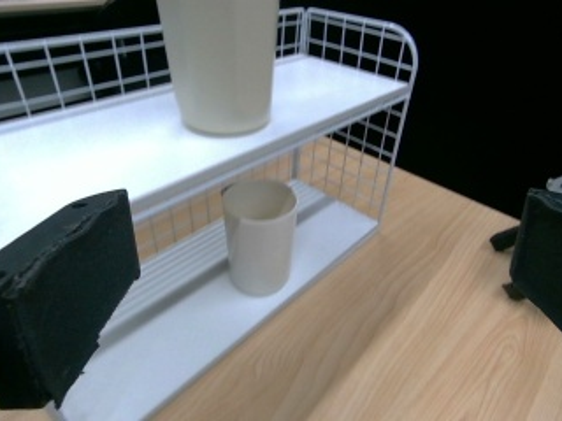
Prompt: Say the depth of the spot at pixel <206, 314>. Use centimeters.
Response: ~37.3 centimeters

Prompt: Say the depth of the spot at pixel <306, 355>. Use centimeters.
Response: ~36.1 centimeters

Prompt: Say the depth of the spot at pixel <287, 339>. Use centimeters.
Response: ~37.4 centimeters

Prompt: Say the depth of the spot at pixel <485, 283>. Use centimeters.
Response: ~45.0 centimeters

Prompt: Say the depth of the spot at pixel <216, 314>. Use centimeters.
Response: ~37.4 centimeters

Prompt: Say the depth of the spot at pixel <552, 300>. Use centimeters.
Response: ~7.8 centimeters

